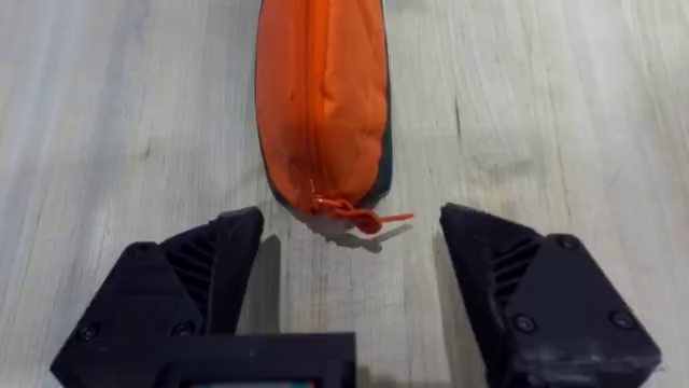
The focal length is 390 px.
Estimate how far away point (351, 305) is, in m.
0.230
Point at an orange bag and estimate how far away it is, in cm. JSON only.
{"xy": [321, 52], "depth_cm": 17.7}
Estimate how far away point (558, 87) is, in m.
0.279
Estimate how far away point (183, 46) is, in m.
0.291
